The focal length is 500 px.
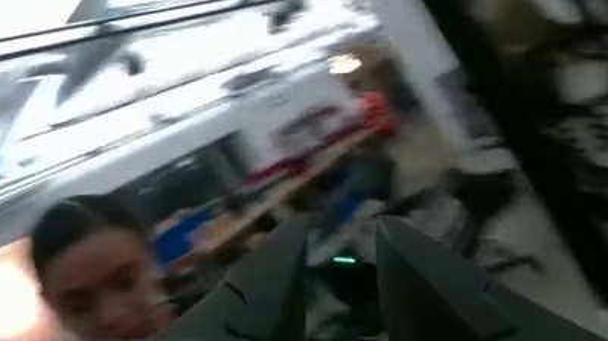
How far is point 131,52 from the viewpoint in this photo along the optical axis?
419.7cm

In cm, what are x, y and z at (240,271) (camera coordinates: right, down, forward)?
(-1.0, 1.6, 7.7)

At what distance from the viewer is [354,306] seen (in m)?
0.593

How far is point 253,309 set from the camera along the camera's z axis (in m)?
0.065

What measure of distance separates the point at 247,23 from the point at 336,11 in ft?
2.842

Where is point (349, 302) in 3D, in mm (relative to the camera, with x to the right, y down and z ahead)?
(55, 157, 598)

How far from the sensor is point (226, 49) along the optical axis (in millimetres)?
4439

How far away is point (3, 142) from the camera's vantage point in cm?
393.7

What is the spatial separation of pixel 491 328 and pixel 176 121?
14.748 feet

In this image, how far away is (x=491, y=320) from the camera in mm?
64

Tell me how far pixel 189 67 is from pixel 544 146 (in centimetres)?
417.8

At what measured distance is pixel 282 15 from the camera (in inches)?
178.60

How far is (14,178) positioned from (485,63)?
4.339m

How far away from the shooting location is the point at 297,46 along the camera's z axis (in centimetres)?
461.4

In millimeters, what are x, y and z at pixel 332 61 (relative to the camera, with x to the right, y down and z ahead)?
(274, -1041, 4669)

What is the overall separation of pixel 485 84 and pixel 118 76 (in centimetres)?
419.3

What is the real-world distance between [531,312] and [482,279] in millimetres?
10

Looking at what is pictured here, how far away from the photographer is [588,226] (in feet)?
1.619
